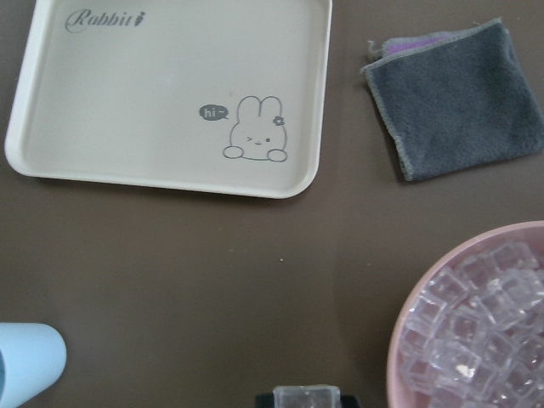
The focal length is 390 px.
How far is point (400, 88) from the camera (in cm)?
35.0
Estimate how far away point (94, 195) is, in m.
0.38
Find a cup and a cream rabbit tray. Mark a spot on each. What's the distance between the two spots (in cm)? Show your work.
Cup: at (32, 348), depth ≈ 31.0 cm
Cream rabbit tray: at (197, 95), depth ≈ 38.2 cm
Difference across the image ≈ 24.8 cm
Depth difference = 38.2 − 31.0 = 7.2 cm
Distance = √(difference across the image² + depth difference²) = √(24.8² + 7.2²) = 25.8 cm
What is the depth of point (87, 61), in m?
0.40
